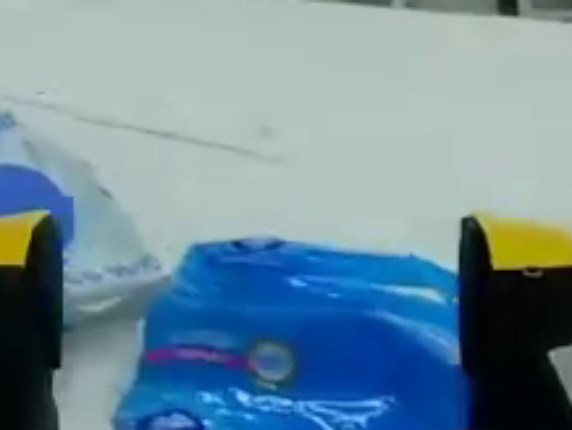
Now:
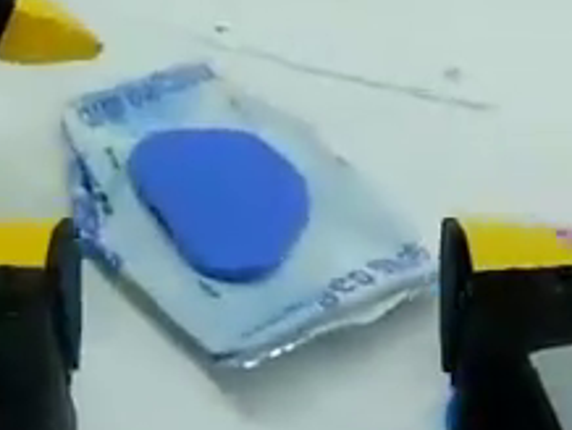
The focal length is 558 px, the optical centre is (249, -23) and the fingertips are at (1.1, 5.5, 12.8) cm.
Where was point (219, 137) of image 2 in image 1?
[9, 171]
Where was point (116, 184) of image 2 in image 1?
out of view
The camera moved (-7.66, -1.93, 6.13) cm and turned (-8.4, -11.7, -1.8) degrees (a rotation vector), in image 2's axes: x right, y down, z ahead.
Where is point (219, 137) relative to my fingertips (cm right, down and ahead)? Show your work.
Same point in image 1: (9, 171)
Lens distortion: too large to triangulate
Depth ≈ 29.4 cm
Right of the camera ≈ -1.7 cm
Down from the camera ≈ 8.7 cm
Offset = (right, down, depth) - fingertips = (-1.7, 8.7, 29.4) - (1.1, 5.5, 12.8) = (-2.8, 3.2, 16.6) cm
Between the fingers? no
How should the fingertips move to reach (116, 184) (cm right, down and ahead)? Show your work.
Same point in image 1: out of view, so can't triangulate
Depth ≈ 26.8 cm
Right of the camera ≈ -6.9 cm
Down from the camera ≈ 10.7 cm
Offset = (right, down, depth) - fingertips = (-6.9, 10.7, 26.8) - (1.1, 5.5, 12.8) = (-8.0, 5.2, 14.0) cm
Between the fingers? no
